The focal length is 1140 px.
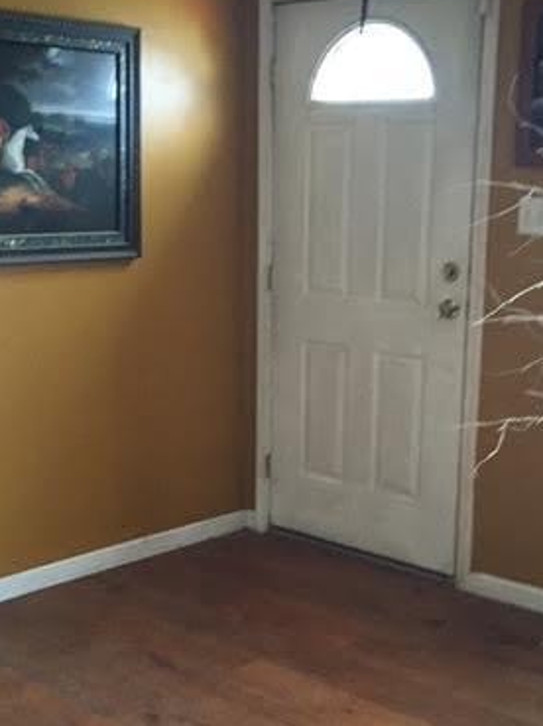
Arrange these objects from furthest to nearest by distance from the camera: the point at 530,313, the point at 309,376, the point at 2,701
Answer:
the point at 309,376 > the point at 530,313 > the point at 2,701

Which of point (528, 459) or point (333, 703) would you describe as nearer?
point (333, 703)

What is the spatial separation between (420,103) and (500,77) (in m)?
0.31

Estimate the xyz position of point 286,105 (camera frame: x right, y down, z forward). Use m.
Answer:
(0.05, -0.92, 4.19)

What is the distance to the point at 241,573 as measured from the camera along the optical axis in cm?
405

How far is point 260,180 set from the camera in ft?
14.1

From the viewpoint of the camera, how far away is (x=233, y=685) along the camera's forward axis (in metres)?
3.17

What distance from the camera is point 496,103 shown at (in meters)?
3.63

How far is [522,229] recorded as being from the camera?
3.62m

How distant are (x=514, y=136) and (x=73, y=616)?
2046 mm

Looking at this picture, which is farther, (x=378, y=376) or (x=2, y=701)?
(x=378, y=376)

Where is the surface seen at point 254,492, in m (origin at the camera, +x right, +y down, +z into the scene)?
(-0.07, 0.51, 4.51)

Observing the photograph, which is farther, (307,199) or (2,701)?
(307,199)

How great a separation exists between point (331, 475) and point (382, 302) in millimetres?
699

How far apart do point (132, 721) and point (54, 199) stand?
5.49ft

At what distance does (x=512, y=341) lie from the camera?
3.69 meters

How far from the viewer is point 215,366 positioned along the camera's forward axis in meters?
4.37

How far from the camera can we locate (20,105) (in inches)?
140

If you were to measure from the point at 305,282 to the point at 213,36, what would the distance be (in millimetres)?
927

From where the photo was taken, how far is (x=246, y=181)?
434 cm

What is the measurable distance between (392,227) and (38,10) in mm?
1336

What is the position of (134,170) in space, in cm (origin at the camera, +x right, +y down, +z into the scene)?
(-46, -65, 391)

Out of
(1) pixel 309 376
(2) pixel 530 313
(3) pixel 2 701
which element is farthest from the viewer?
(1) pixel 309 376
